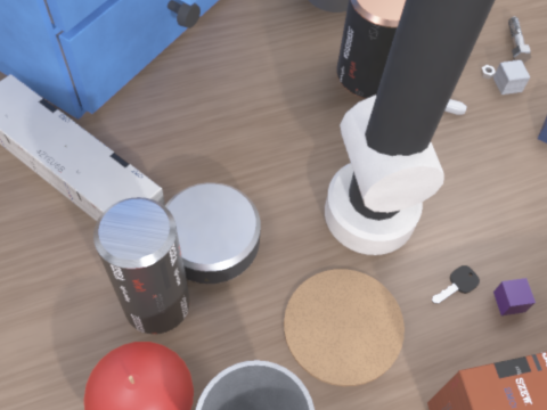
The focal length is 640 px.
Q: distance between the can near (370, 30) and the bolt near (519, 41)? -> The distance from the can near (370, 30) to the bolt near (519, 41) is 8.6 inches.
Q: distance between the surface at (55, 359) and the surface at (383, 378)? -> The distance from the surface at (55, 359) to the surface at (383, 378) is 10.2 inches.
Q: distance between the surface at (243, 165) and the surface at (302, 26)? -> The distance from the surface at (243, 165) to the surface at (302, 26) is 7.8 inches.
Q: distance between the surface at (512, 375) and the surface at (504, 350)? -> The distance from the surface at (512, 375) to the surface at (504, 350) is 4.3 inches.
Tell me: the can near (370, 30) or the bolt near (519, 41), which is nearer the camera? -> Of the two, the can near (370, 30) and the bolt near (519, 41), the one nearest the camera is the can.
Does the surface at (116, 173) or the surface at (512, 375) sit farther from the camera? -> Of the surface at (116, 173) and the surface at (512, 375), the more distant from the viewpoint is the surface at (116, 173).
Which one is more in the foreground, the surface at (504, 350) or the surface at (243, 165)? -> Depth-wise, of the surface at (504, 350) and the surface at (243, 165), the nearer is the surface at (504, 350).
